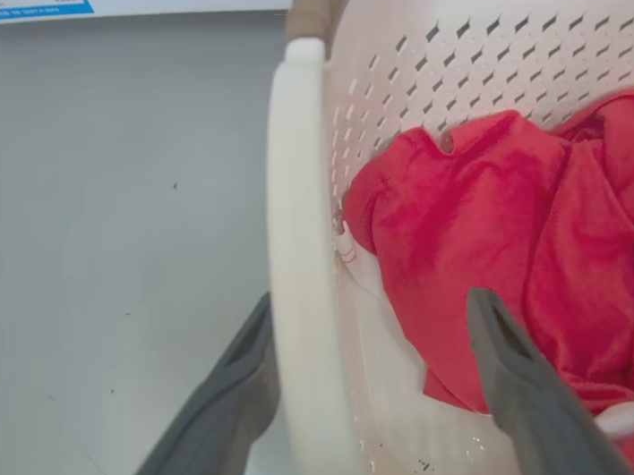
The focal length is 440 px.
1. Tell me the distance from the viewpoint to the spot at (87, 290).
22.0 cm
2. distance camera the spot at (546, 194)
20.0 cm
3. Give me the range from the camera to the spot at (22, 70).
23.7 cm
